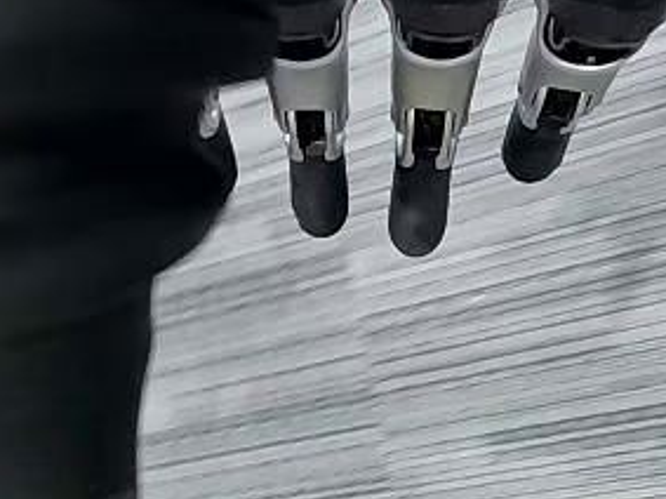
What is the range offset of the point at [615, 462] behind the point at [104, 448]? A rough figure will do.
Answer:
Around 442 millimetres.
What's the z-distance of the point at [264, 262] from the camera? A rough figure will do.
Answer:
Around 653 millimetres.
Which object, the point at [333, 102] or the point at [212, 344], has more distance to the camera?
Answer:
The point at [212, 344].
What distance is the point at [424, 438] from the camera at? A rough figure will do.
Answer:
Around 570 millimetres.
Any idea how far the point at [212, 344] is from the point at [264, 262]? A rough figure will do.
Answer:
Around 92 millimetres.
What depth would a depth sensor at the camera report for the point at [333, 55]? A rough figure will do.
Answer:
Around 128 millimetres.
Distance between the point at [424, 438] and the point at [615, 462] please
A rough figure will do.
Answer:
Around 146 millimetres.
